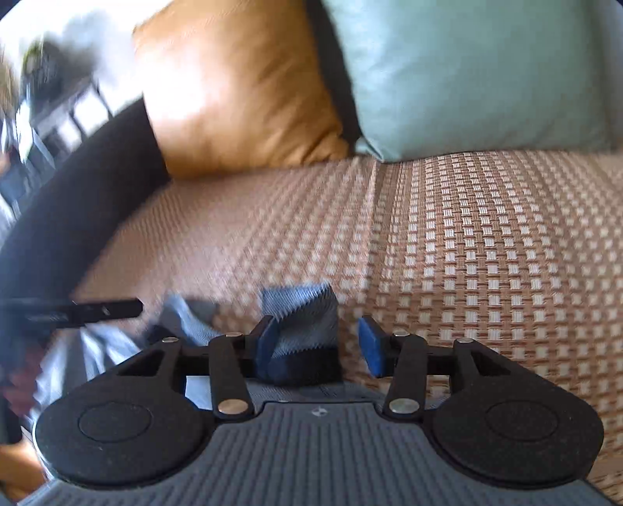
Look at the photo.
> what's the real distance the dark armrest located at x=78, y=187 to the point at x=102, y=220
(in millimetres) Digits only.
97
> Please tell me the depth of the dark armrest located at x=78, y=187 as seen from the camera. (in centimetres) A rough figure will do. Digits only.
45
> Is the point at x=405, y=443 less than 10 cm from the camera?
yes
